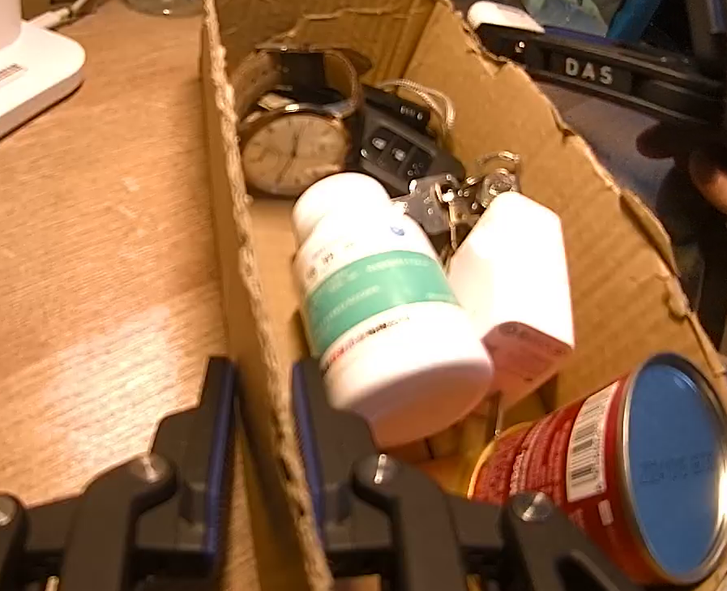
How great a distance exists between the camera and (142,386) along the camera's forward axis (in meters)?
0.128

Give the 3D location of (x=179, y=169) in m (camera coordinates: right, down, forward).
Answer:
(-0.072, -0.050, 0.182)

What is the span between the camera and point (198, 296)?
6.02 inches

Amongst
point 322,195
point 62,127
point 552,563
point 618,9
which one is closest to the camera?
point 552,563

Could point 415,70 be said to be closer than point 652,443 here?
No

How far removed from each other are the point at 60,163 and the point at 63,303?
66 mm

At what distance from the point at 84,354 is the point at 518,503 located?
11.8 cm

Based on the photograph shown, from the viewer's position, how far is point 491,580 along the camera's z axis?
0.242 feet

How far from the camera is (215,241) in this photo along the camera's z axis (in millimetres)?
162

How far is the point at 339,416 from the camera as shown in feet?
0.318

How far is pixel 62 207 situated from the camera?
15.0 cm

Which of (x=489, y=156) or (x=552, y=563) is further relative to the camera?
(x=489, y=156)

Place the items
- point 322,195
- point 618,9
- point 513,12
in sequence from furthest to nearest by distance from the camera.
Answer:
1. point 618,9
2. point 513,12
3. point 322,195

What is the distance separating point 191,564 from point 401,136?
0.598ft

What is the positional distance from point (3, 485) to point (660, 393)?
6.32 inches

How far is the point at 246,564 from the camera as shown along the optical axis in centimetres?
11.2

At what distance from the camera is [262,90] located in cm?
19.5

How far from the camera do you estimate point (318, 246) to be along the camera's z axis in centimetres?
13.5

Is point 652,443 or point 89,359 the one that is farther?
point 89,359

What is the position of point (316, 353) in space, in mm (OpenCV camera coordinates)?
(-11, 14, 123)

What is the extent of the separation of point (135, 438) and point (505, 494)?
0.098m

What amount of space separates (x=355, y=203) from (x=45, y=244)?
10.2 centimetres

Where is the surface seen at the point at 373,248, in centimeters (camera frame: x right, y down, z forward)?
(0.3, -1.2, 12.9)
